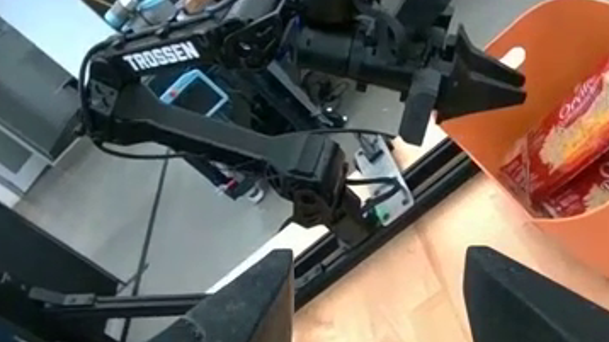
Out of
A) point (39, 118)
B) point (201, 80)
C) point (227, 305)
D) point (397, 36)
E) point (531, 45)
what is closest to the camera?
point (227, 305)

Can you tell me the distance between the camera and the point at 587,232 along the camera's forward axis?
1.289ft

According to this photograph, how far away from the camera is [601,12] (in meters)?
0.505

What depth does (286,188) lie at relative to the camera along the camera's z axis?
0.632 metres

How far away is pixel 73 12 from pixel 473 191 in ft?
16.717

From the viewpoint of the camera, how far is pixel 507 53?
0.589 m

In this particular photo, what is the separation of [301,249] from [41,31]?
498.7 centimetres

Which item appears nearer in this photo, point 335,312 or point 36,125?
point 335,312

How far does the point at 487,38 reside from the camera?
8.032ft

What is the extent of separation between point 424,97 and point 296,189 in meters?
0.249

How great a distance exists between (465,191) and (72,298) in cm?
49.5

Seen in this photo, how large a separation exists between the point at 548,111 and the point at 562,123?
7.2 cm

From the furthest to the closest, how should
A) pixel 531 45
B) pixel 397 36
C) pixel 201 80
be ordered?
pixel 201 80, pixel 531 45, pixel 397 36

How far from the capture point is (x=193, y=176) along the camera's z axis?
3.937 m

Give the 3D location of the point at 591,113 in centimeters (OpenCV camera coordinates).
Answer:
(25.9, -5.2, 48.5)

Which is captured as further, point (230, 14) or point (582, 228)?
point (230, 14)

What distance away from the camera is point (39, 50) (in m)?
5.033

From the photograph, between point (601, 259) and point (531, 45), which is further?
point (531, 45)

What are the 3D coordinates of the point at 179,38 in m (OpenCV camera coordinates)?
(-0.119, -0.127, 0.532)

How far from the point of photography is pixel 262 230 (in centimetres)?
270.0

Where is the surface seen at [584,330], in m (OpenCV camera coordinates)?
(0.036, 0.020, 0.068)

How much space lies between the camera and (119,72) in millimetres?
582

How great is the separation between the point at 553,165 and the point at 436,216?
0.175 metres
